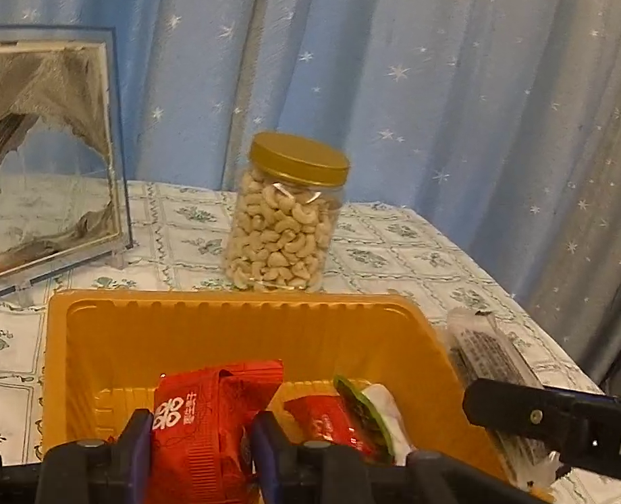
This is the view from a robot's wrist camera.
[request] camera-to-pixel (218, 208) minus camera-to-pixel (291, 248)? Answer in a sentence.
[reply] I'd say 186 millimeters.
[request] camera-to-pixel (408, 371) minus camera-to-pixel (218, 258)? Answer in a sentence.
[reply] I'd say -149 millimeters.
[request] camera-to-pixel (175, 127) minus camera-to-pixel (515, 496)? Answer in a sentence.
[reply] I'd say 581 millimeters.
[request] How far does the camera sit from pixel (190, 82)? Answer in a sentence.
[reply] I'd say 633 millimeters.
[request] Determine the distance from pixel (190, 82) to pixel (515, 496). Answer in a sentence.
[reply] It's about 647 millimeters.
